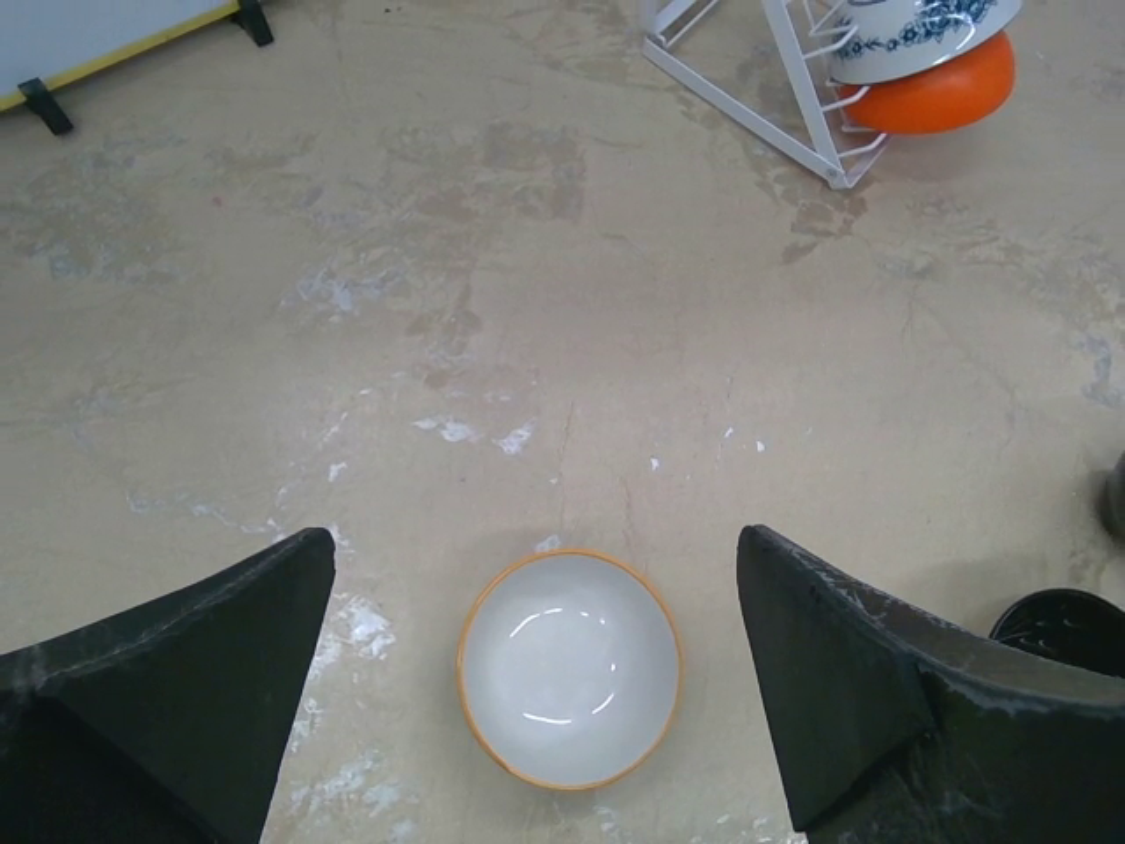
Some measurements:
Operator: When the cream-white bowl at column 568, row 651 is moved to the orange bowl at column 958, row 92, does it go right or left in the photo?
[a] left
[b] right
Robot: [b] right
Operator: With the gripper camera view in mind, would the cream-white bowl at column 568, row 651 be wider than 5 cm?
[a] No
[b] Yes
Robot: [b] Yes
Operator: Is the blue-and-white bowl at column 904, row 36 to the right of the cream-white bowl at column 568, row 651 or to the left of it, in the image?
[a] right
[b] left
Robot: [a] right
